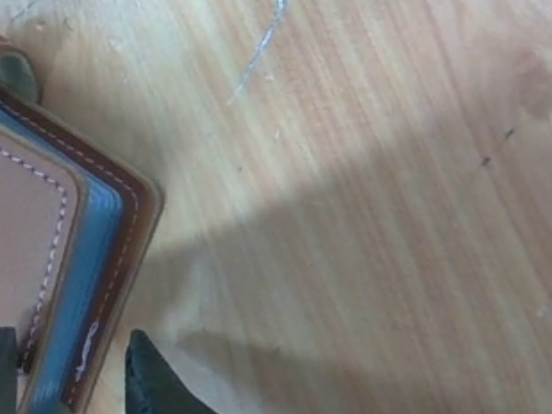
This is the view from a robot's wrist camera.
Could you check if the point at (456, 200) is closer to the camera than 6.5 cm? no
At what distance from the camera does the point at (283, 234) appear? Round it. approximately 14 cm
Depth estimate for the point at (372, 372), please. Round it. approximately 13 cm
